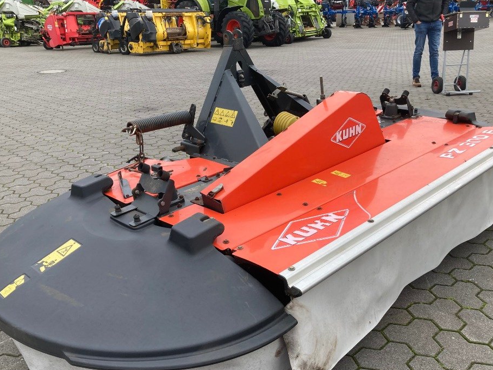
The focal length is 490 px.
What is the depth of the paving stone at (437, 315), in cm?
234.2
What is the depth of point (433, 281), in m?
2.588
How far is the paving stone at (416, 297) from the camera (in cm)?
246.3
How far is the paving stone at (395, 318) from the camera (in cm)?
232.2
